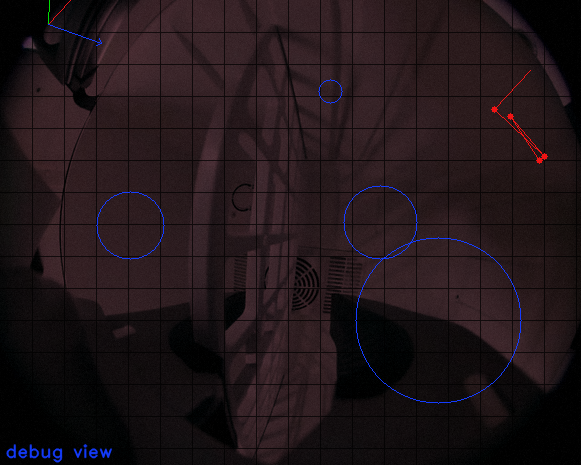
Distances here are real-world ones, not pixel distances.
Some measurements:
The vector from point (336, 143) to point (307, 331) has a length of 25.6 centimetres.
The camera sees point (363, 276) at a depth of 17.6 centimetres.
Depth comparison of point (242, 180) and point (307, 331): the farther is point (242, 180).
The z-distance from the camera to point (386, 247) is 17.1 centimetres.
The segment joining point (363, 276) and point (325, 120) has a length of 19.6 centimetres.
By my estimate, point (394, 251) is 16.8 centimetres from the camera.
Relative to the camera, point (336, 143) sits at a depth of 13.6 centimetres.
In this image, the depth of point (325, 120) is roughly 10.4 centimetres.
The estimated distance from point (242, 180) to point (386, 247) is 24.2 centimetres.
